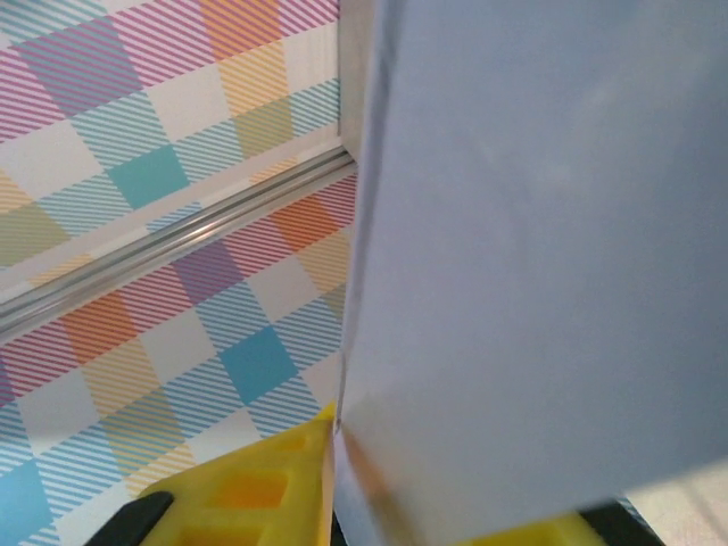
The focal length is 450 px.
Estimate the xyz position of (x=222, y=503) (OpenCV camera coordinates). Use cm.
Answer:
(-2.1, 3.4, 6.7)

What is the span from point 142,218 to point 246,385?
290 mm

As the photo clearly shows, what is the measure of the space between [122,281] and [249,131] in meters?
0.305

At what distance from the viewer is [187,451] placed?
0.590m

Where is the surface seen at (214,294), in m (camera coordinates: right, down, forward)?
(-0.223, 0.030, 0.689)

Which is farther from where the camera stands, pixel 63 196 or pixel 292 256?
pixel 292 256

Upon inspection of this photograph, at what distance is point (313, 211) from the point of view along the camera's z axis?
762 millimetres

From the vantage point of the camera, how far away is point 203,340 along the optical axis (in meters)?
0.657

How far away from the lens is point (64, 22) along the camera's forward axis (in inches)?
16.17

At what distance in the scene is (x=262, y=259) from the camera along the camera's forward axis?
719mm

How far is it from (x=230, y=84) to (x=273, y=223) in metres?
0.243

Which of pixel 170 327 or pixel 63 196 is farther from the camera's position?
pixel 170 327

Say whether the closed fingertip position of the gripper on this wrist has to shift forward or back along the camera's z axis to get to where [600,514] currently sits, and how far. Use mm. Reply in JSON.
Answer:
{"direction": "back", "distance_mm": 34}

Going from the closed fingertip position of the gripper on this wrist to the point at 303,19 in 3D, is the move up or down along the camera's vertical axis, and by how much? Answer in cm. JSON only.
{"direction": "up", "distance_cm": 34.7}

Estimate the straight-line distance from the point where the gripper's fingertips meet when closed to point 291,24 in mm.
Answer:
569

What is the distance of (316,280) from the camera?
0.706m

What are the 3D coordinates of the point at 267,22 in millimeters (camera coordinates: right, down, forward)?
(-107, -297, 522)

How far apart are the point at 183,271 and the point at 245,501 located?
2.238ft

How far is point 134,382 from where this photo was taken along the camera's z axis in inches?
24.67

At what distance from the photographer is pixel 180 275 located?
70.0 cm

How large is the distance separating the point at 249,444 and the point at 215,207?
1.215 ft

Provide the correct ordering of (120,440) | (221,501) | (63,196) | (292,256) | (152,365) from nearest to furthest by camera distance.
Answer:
1. (221,501)
2. (63,196)
3. (120,440)
4. (152,365)
5. (292,256)

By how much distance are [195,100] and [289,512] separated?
0.585 metres

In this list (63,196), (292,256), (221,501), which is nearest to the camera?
(221,501)

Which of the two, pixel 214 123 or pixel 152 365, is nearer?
pixel 214 123

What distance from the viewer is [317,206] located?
0.767 meters

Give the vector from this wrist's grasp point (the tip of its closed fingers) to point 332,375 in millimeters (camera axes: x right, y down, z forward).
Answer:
(-39, 110, 547)
